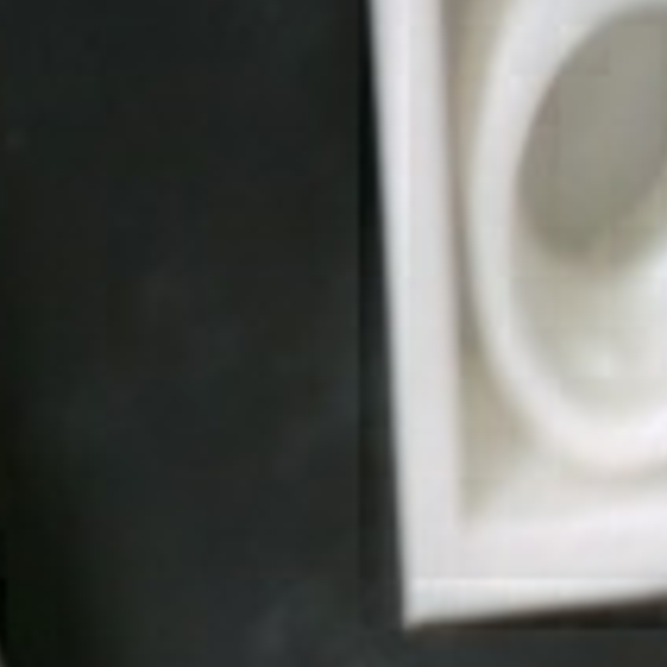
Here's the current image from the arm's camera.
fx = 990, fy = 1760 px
Operator: Can you tell how far the spot at pixel (386, 154) is from the camera (m)? Round it.
Robot: 0.10 m
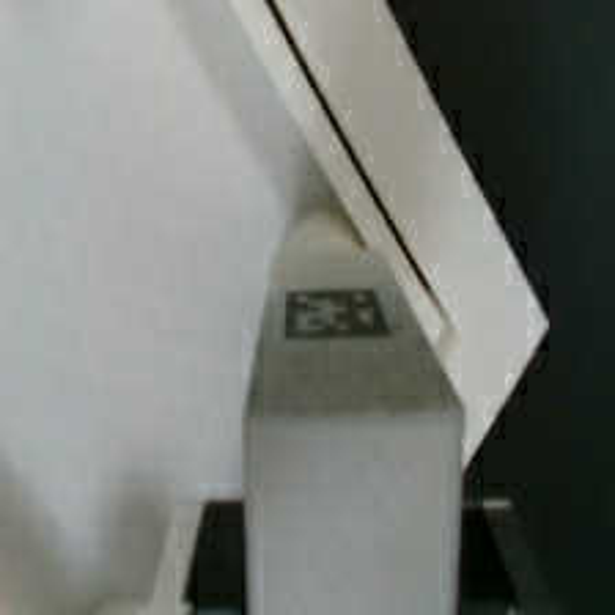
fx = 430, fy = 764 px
Operator: Can you tell how far the spot at pixel (415, 336) is from the camera (m)? Round it.
Robot: 0.07 m
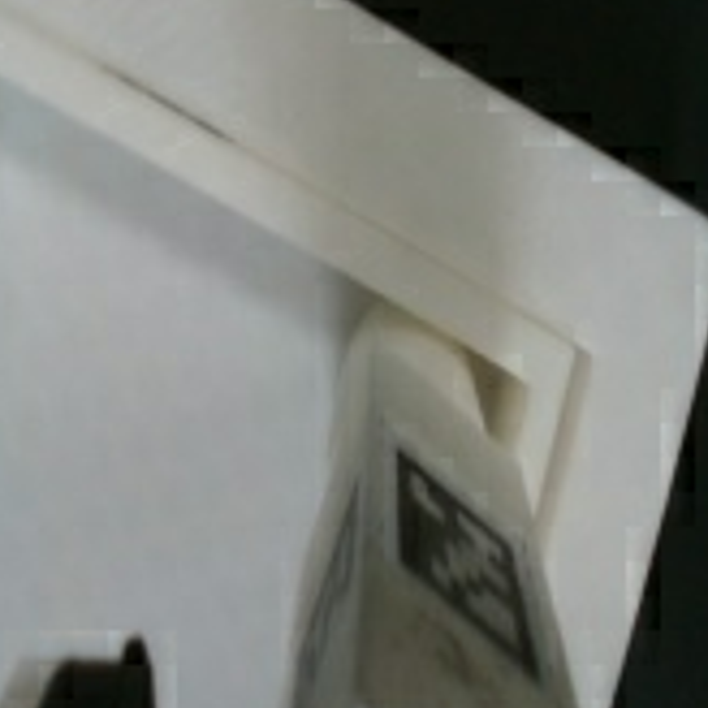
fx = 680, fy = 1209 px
Operator: Can you tell how far the spot at pixel (213, 278) is from the camera (m)? Round it.
Robot: 0.16 m
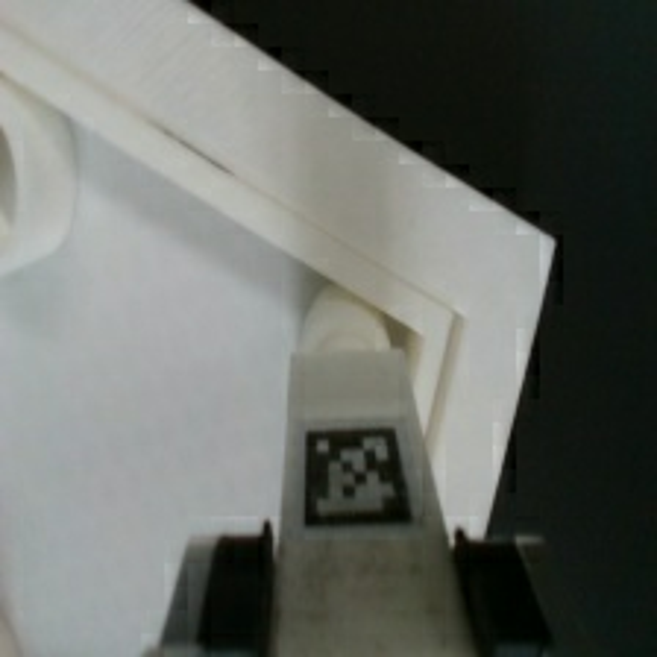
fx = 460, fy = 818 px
Operator: Can you tell how far the spot at pixel (382, 215) is from the camera (m)? Round it.
Robot: 0.13 m
